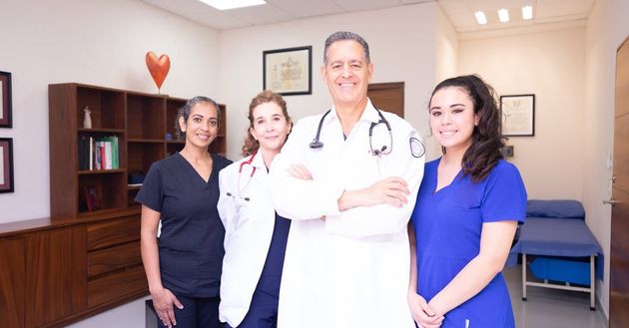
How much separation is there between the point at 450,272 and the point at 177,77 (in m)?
4.50

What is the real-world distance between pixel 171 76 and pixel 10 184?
2.10 meters

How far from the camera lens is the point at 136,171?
4.51 meters

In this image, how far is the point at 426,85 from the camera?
482 cm

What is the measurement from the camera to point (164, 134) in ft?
14.9

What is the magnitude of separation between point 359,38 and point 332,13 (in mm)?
3932

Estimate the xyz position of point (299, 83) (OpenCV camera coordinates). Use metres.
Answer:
(-0.19, -1.00, 5.44)

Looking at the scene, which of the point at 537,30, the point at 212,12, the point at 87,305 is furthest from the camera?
the point at 537,30

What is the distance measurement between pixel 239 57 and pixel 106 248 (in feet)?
10.2

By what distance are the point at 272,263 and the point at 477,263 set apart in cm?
72

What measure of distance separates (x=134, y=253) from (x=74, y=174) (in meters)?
0.83

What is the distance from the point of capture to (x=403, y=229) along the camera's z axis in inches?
54.1

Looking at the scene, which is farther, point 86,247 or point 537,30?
point 537,30

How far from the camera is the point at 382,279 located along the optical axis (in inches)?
53.8

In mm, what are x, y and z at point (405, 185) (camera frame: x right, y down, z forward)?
(270, 65, 1302)

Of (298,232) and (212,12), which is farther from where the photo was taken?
(212,12)

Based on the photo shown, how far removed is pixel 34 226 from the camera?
124 inches

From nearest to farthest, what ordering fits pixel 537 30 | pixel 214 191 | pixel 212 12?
pixel 214 191, pixel 212 12, pixel 537 30

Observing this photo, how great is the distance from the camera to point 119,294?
145 inches

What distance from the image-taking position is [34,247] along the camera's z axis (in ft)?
10.1

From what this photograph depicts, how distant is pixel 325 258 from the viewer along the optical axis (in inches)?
54.9

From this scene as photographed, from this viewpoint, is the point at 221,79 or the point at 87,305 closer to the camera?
the point at 87,305

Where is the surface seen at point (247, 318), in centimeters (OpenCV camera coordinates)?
(-25, 57, 162)
